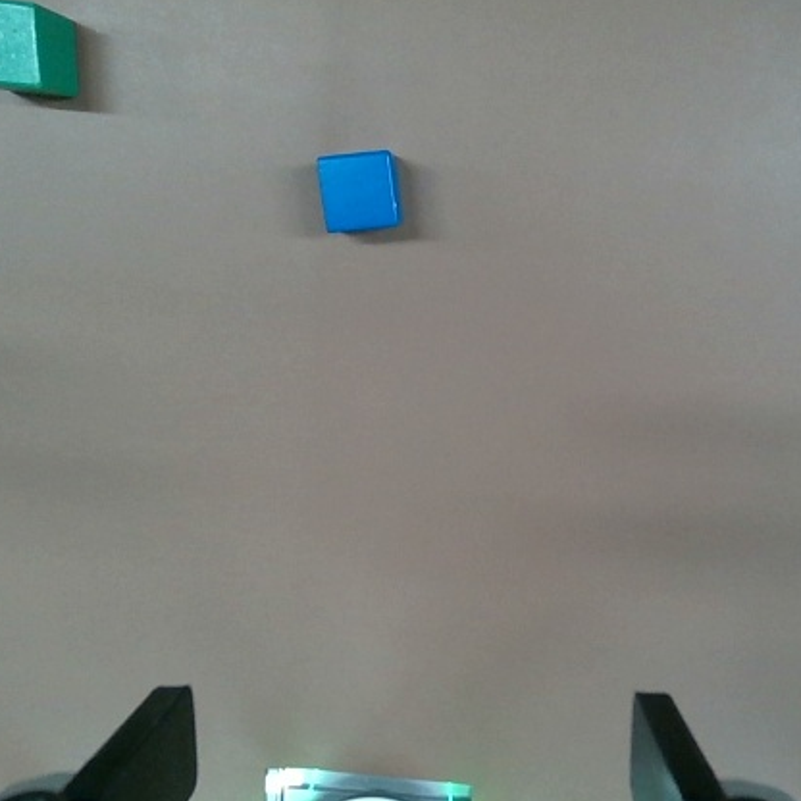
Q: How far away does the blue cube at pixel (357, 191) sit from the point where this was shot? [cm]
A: Around 49.8cm
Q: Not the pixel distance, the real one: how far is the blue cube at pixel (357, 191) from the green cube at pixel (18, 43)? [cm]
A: Around 22.7cm
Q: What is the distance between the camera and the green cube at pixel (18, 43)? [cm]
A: Around 46.5cm
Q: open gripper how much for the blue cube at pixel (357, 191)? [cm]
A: Around 5.3cm
